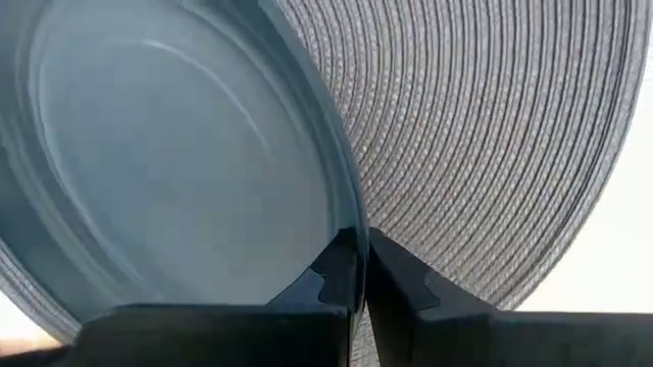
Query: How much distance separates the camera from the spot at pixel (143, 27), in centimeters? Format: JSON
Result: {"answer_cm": 12.5}
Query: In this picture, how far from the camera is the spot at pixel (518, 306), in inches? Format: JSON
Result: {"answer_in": 6.4}
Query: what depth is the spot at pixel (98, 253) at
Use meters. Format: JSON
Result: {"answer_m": 0.159}
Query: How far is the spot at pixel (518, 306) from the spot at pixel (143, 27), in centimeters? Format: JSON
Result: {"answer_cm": 20.7}
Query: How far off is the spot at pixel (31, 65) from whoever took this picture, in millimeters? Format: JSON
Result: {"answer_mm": 137}
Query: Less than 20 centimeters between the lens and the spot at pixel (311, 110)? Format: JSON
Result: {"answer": true}
